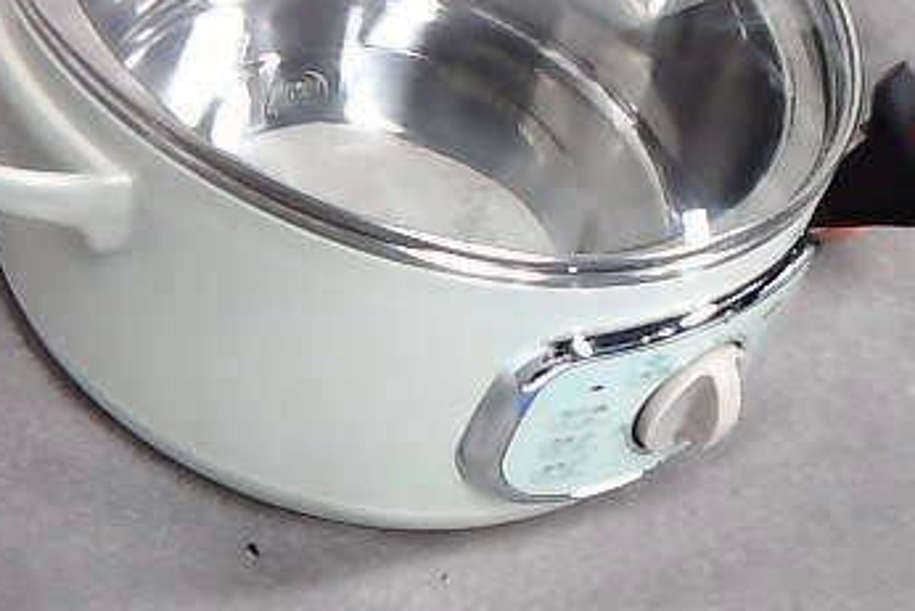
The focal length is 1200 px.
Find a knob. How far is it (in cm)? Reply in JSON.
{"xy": [694, 403], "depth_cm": 33.2}
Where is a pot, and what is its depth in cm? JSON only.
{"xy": [419, 130], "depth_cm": 45.7}
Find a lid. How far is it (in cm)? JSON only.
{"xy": [612, 99], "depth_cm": 43.6}
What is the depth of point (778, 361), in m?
0.48
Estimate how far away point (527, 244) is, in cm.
45.0
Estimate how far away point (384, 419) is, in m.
0.31
